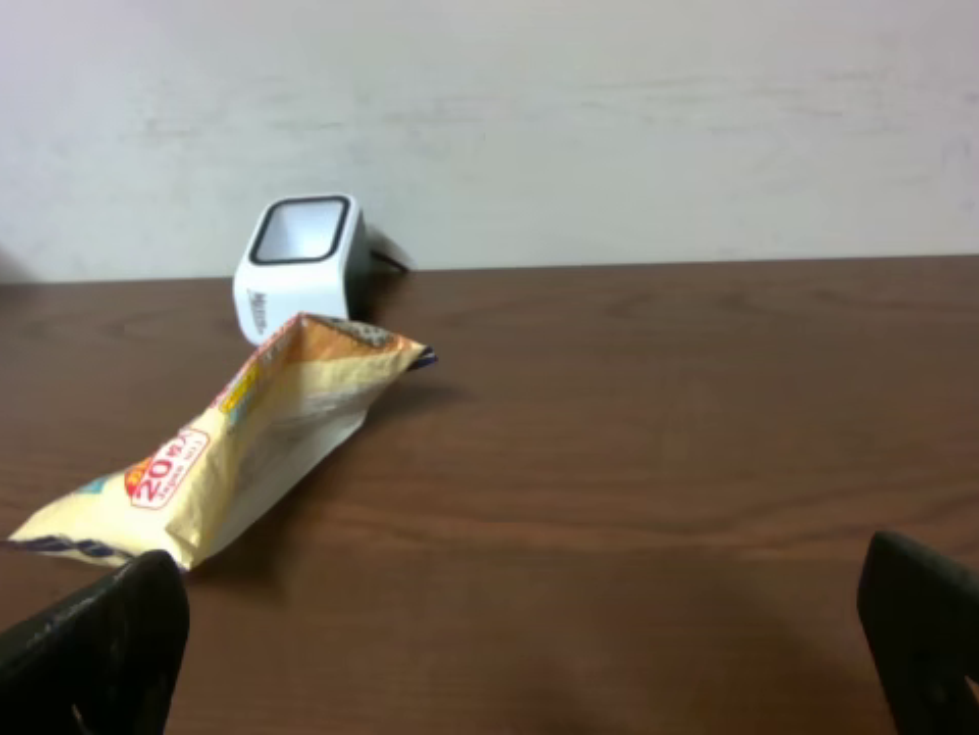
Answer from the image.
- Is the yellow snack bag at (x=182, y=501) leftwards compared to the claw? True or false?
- True.
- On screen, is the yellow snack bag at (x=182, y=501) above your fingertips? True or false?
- True.
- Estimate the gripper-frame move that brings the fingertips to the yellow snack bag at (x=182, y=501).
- Left by 0.139 m, down by 0.097 m and forward by 0.156 m.
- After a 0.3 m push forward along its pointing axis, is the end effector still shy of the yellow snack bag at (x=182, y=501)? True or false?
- False.
